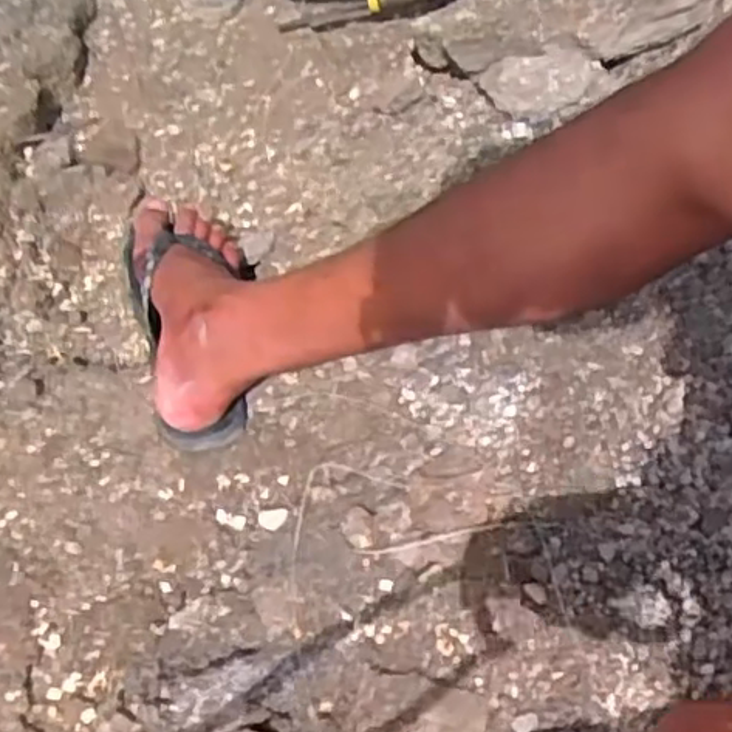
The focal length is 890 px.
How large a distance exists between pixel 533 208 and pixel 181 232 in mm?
402

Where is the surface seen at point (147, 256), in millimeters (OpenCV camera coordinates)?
(-187, -95, 761)

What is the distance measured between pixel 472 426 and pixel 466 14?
1.809 feet

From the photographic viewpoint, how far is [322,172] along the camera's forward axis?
92.6 cm

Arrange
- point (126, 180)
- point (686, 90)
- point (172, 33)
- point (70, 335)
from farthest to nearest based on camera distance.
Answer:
point (172, 33), point (126, 180), point (70, 335), point (686, 90)

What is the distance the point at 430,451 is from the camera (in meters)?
0.693

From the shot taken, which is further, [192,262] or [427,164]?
[427,164]

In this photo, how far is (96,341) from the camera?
2.782ft

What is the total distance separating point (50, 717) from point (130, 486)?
167 millimetres

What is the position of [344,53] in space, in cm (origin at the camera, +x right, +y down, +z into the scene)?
(-2.8, -40.1, 111.1)

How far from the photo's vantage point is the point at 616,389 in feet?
2.345

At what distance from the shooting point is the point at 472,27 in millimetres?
959

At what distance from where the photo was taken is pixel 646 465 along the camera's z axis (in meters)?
0.677

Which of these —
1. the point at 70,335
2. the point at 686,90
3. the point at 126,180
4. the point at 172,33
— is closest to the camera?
the point at 686,90

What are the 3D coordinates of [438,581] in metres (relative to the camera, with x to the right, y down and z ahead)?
(0.051, 0.149, 0.630)

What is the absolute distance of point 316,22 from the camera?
1.133 meters

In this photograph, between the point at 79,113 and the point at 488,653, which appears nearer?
the point at 488,653

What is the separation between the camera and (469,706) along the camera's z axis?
1.916 feet

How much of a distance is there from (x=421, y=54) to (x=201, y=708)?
740mm

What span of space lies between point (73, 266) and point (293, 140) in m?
0.278

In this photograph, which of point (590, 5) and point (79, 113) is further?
point (79, 113)

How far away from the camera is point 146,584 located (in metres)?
0.664

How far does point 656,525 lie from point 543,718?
160 mm
